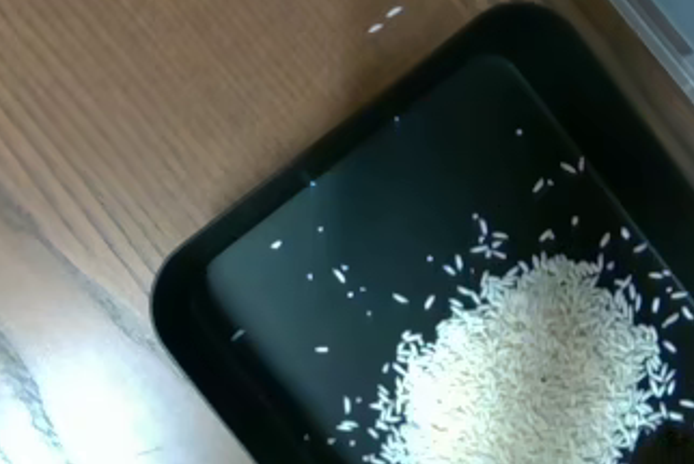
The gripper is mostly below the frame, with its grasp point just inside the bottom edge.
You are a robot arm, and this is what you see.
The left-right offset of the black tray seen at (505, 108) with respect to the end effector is 0.09 metres to the right.
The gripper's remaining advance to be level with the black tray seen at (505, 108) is 0.21 metres.
